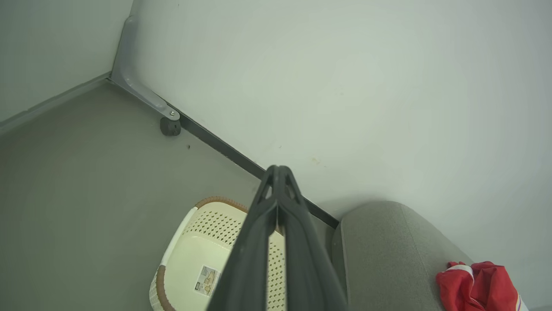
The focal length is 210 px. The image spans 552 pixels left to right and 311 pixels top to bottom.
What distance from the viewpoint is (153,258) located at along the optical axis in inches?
18.03

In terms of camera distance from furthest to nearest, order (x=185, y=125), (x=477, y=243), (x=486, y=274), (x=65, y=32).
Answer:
(x=477, y=243)
(x=185, y=125)
(x=486, y=274)
(x=65, y=32)

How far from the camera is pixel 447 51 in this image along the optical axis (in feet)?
1.51

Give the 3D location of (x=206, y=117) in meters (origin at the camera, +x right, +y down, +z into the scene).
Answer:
(-0.230, -0.157, 0.675)

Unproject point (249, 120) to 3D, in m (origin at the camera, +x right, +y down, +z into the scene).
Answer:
(-0.086, -0.143, 0.659)

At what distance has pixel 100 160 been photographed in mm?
493

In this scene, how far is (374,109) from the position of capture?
0.57 m

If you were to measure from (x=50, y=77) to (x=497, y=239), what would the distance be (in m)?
1.48

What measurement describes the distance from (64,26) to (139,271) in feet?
1.62

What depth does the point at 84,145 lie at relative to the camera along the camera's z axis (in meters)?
0.48

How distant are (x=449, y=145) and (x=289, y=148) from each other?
0.48 meters

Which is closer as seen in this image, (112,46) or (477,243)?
(112,46)

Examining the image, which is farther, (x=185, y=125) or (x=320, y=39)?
(x=185, y=125)

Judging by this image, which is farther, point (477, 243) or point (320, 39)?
point (477, 243)

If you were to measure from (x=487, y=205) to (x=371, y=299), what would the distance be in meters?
0.56

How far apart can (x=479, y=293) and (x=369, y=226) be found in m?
0.30

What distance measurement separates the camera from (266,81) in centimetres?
57.6

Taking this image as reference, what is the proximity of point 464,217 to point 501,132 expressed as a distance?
358 millimetres

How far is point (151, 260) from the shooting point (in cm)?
45.3

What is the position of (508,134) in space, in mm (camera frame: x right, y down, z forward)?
(648, -86, 548)

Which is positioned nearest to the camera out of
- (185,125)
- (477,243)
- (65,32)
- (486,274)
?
(65,32)

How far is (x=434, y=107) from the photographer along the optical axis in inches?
21.45

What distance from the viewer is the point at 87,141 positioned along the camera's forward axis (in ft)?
1.62
